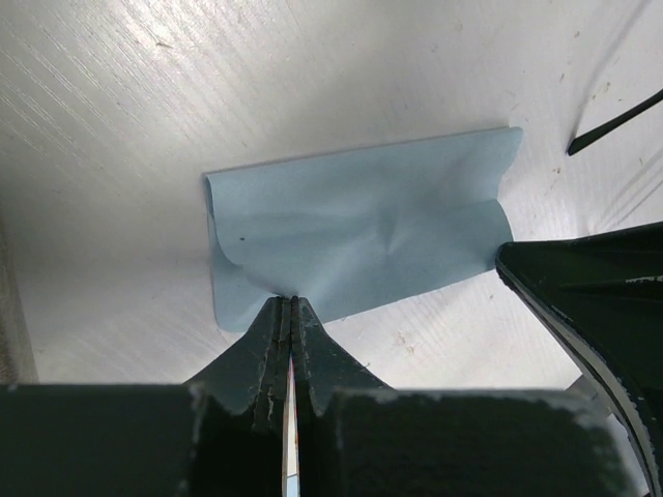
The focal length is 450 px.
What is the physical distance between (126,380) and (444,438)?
15.2cm

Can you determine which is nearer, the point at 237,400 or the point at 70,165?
the point at 237,400

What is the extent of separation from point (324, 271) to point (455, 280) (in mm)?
74

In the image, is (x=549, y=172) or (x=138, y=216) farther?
(x=549, y=172)

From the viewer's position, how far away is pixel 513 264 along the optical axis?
0.194 m

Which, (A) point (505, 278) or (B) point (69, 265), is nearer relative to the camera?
(B) point (69, 265)

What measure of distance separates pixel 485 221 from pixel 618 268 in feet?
0.191

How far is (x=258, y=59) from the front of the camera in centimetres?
13.1

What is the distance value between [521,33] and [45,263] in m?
0.187

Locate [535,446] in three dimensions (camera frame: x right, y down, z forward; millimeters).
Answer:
(14, 14, 32)

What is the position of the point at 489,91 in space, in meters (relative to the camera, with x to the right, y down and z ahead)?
(0.062, -0.062, 0.184)

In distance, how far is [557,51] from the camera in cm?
19.4

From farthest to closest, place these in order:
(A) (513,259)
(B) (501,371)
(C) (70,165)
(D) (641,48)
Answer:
(B) (501,371)
(D) (641,48)
(A) (513,259)
(C) (70,165)

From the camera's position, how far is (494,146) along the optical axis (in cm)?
19.7

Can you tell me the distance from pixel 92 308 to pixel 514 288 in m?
0.164

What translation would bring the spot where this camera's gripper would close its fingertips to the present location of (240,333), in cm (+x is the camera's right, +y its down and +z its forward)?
(-2.2, 1.4, 2.5)

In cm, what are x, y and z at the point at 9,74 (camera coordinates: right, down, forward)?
(-7.7, -4.2, 10.1)

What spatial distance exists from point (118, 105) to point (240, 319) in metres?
0.087

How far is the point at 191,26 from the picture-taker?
11.7 cm

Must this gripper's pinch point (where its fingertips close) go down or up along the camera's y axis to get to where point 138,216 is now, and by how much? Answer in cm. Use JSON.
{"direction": "up", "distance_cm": 2.9}

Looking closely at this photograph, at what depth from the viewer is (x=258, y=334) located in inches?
4.12

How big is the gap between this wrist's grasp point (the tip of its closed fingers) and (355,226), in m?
0.046

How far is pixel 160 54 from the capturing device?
116 mm

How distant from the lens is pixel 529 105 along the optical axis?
7.86 inches

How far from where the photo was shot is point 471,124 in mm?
187

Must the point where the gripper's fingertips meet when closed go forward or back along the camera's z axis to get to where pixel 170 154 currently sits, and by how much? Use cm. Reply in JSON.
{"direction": "back", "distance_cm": 1.9}

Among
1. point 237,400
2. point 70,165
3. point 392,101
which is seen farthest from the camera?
point 392,101
